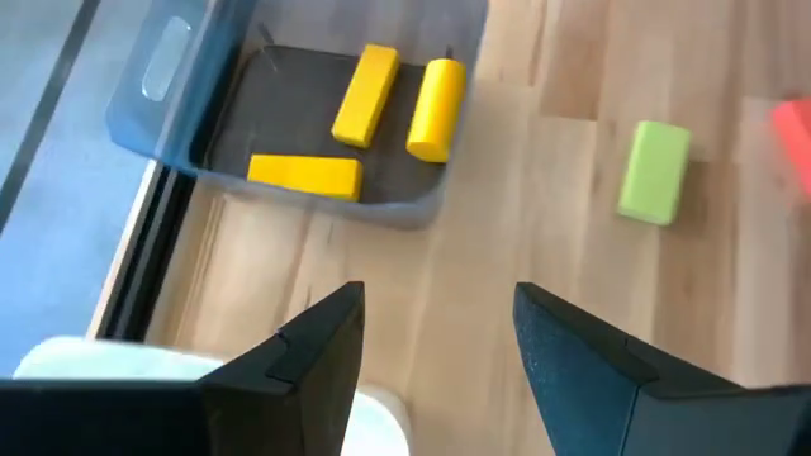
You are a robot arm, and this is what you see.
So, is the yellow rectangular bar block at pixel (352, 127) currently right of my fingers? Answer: no
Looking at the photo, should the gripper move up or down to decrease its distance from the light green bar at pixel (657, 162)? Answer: up
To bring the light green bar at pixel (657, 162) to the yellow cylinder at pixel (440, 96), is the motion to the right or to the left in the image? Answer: left
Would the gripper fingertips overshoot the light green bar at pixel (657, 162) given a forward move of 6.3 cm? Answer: no
